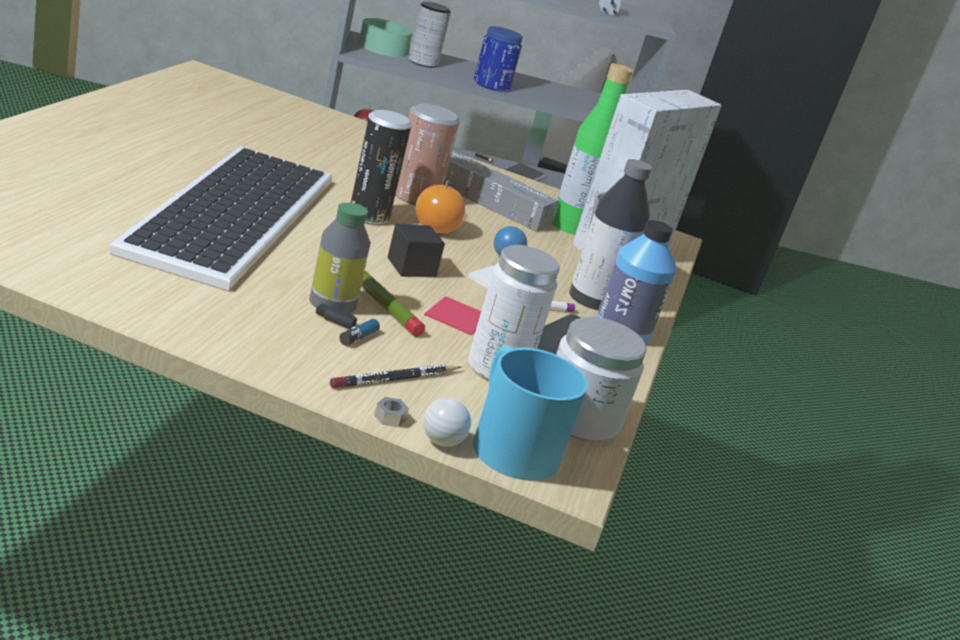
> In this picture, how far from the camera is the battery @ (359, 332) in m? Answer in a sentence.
The battery @ (359, 332) sits 1.06 m from the camera.
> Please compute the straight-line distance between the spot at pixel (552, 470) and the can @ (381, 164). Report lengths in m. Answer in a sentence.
The segment joining the spot at pixel (552, 470) and the can @ (381, 164) has a length of 0.50 m.
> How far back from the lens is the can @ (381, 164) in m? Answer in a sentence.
Along the camera's viewing axis, the can @ (381, 164) is 1.28 m out.
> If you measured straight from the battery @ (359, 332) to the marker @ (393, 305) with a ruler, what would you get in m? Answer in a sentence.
distance from the battery @ (359, 332) to the marker @ (393, 305) is roughly 0.08 m
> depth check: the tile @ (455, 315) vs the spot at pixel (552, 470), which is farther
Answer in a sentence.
Between the spot at pixel (552, 470) and the tile @ (455, 315), the one that lies farther from the camera is the tile @ (455, 315).
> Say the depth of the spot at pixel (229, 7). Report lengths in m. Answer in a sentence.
The distance from the camera to the spot at pixel (229, 7) is 3.32 m.
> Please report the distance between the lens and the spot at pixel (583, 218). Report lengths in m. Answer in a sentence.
The range from the camera to the spot at pixel (583, 218) is 1.41 m.
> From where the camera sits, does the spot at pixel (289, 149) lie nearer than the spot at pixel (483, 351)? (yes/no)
No.
